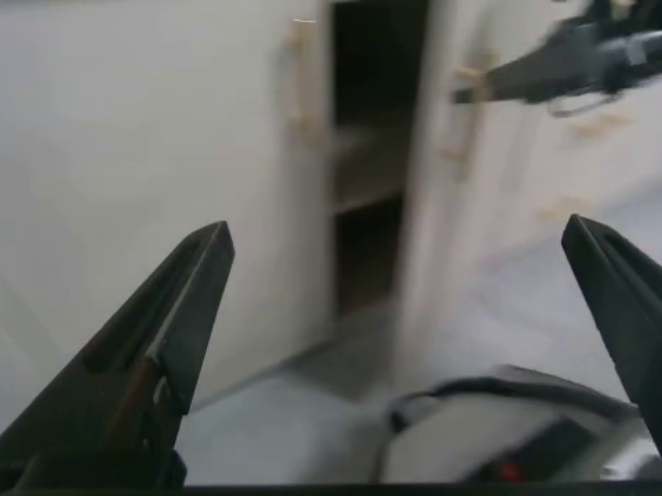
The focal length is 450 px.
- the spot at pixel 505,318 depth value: 1046 mm
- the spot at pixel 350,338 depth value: 1005 mm
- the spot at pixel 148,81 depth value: 420 mm
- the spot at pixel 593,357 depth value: 959 mm
